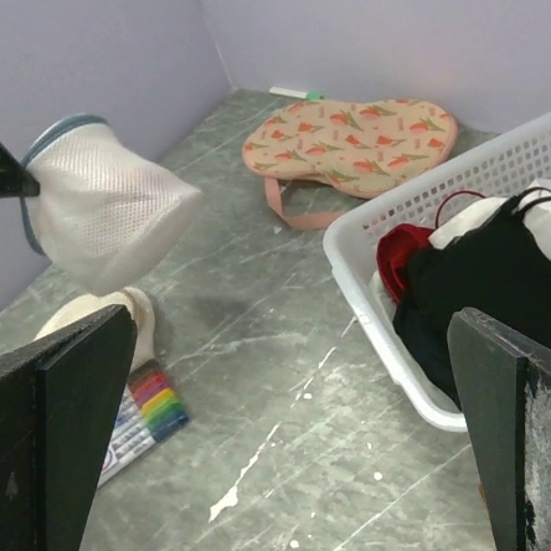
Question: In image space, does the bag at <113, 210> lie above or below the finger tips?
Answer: above

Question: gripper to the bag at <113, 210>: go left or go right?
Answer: left

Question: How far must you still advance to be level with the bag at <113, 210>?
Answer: 26.9 centimeters

